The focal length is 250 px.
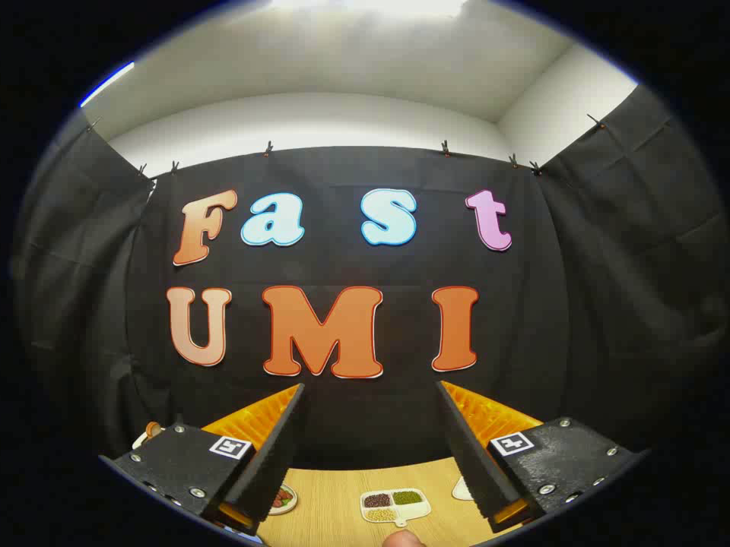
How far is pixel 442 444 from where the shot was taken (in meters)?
0.606

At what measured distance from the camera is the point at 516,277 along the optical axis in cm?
79.9

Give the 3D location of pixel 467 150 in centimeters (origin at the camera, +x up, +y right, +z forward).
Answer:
(116.7, 82.4, 168.8)

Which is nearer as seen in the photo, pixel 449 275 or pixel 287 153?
pixel 449 275

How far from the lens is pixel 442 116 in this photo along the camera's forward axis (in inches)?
70.22

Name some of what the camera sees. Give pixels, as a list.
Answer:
- white divided dish (395, 504)
- person (404, 539)
- small plate (283, 500)

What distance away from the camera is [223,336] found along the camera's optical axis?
0.683m

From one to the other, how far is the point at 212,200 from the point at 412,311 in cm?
90.5

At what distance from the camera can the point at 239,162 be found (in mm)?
908

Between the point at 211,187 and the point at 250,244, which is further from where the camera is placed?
the point at 211,187

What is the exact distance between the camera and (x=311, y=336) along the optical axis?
0.691 meters

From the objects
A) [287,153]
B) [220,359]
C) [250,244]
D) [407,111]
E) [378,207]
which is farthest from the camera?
[407,111]

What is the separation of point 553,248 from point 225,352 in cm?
134.7

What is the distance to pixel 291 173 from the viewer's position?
2.916ft

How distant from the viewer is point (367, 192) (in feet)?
2.854

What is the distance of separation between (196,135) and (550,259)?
255.4cm

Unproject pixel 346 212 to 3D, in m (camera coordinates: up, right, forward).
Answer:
(0.242, -0.065, 0.835)

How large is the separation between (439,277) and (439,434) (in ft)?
1.988
